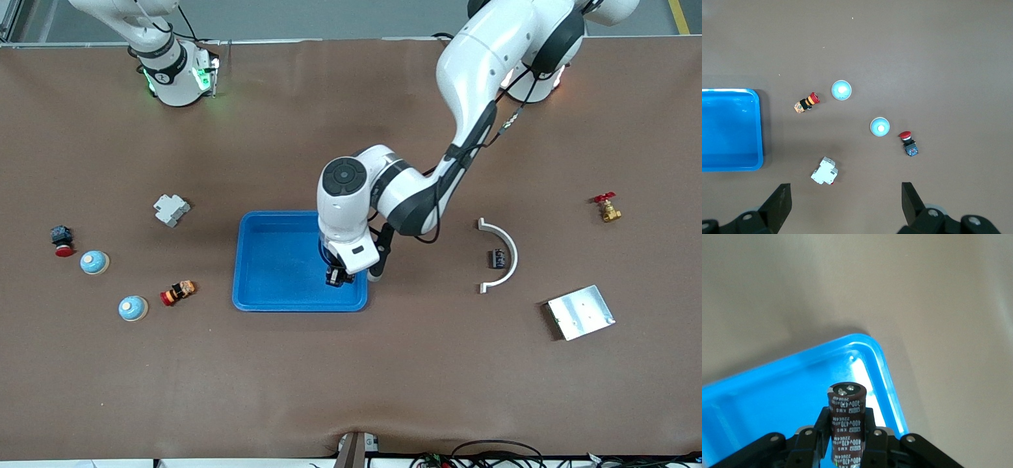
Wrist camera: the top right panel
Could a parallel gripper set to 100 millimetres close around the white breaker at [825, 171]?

Yes

